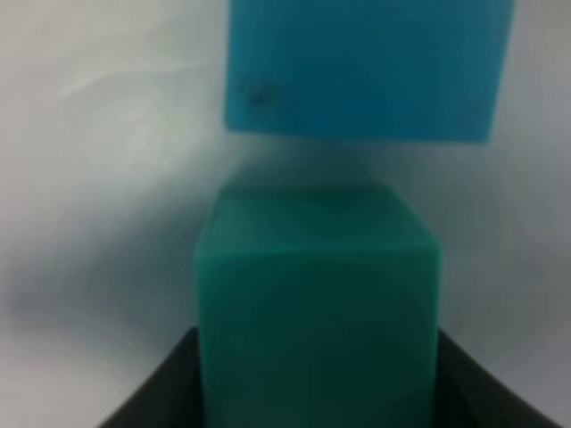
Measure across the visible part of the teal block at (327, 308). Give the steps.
True span ≈ 4.4 cm
Edge pixels: (199, 308), (436, 308)
Span in pixels = 436 - 199 = 237 px
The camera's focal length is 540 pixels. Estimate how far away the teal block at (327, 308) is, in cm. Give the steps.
Distance = focal length · true span / span in pixels = 540 · 4.4 / 237 = 10.0 cm
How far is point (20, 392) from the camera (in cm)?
12.9
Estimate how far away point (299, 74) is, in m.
0.093
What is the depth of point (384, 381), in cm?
10.3
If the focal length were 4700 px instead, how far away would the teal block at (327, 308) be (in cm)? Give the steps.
Distance = focal length · true span / span in pixels = 4700 · 4.4 / 237 = 87.3 cm
